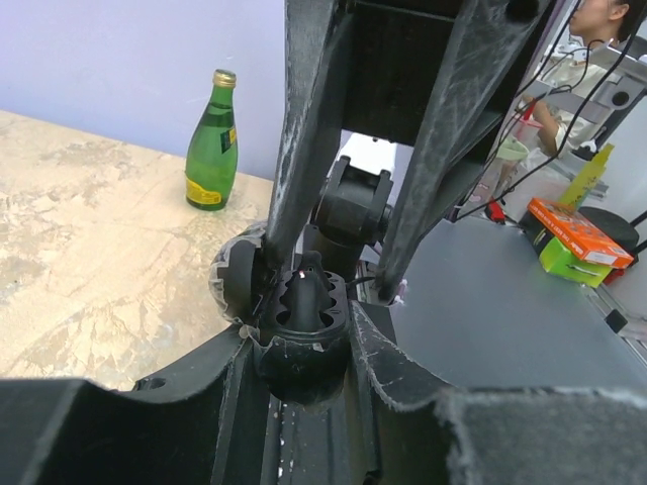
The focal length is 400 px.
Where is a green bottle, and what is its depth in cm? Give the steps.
Location: (212, 157)
Endpoints: (204, 209), (224, 70)
Span in the image = sqrt((224 - 204)^2 + (209 - 70)^2) = 140 px
Real span: about 18.7 cm
Distance from the camera = focal length * real span / span in the image = 400 * 18.7 / 140 = 53.4 cm
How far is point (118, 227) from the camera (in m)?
0.477
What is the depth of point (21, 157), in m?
0.537
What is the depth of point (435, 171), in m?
0.102
